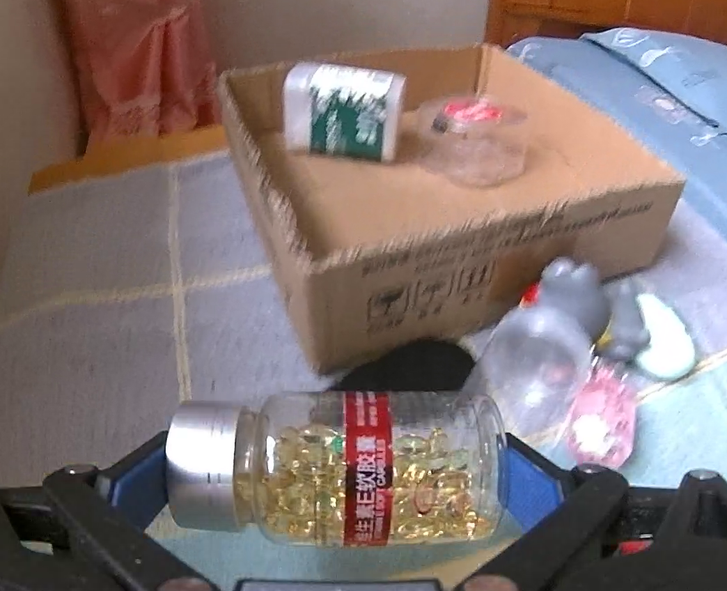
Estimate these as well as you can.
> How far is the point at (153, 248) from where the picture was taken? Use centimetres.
32.8cm or so.
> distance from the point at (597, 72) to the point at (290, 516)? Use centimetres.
109.1cm or so.
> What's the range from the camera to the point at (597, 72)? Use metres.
Depth: 0.931m.
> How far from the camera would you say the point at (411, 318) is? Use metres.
Close to 0.257m.
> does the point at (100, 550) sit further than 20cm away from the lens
no
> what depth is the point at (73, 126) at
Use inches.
It's 29.6in away.
